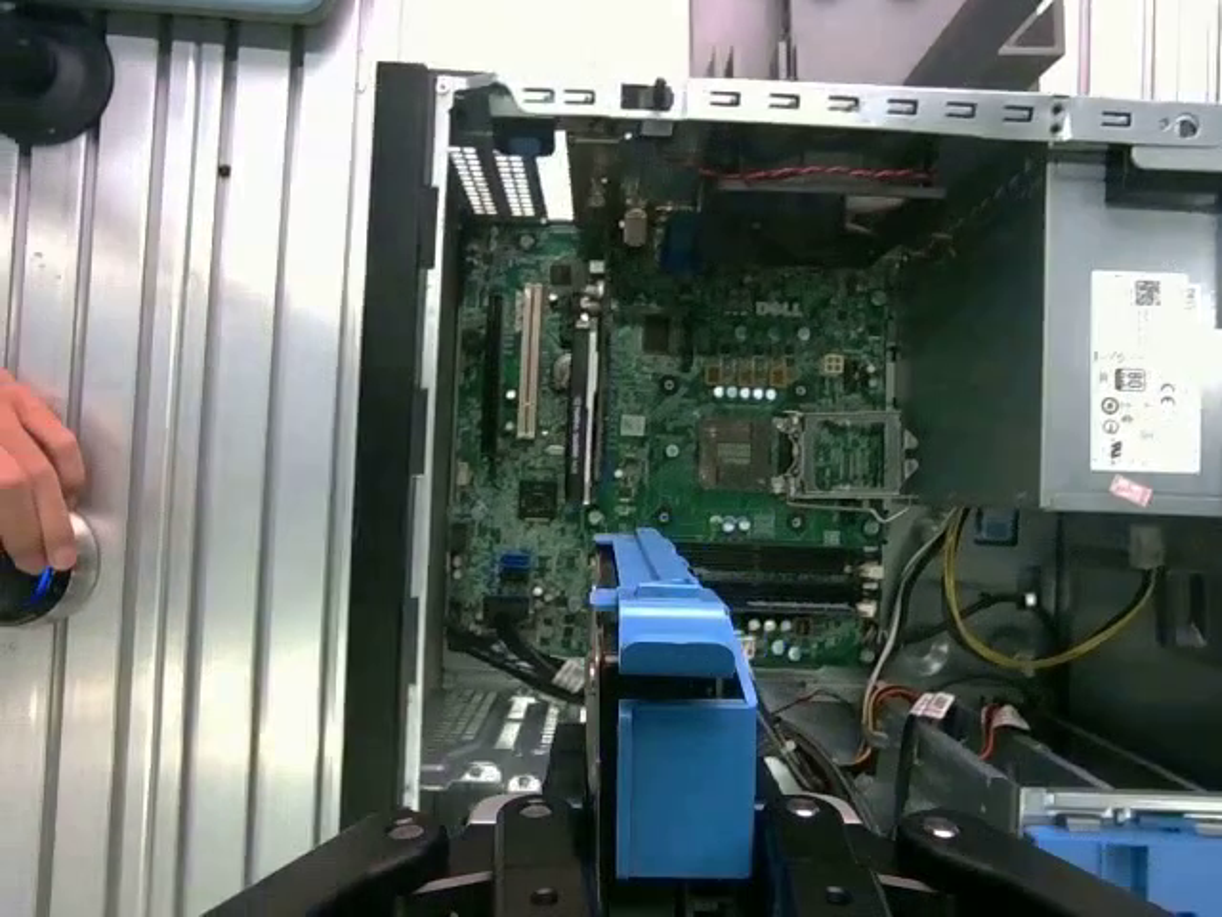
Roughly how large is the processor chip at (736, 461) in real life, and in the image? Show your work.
Actual size ~ 4.1 cm
Edge pixels: (736, 417), (736, 490)
Apparent size = 490 - 417 = 73 px
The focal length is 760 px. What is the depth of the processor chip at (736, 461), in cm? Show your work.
Distance = focal length * actual size / apparent size = 760 * 4.1 / 73 = 42.7 cm
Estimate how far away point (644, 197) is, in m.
0.39
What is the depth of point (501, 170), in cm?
36.0
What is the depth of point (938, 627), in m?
0.43
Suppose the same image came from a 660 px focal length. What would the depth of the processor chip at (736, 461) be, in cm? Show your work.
Distance = focal length * actual size / apparent size = 660 * 4.1 / 73 = 37.1 cm
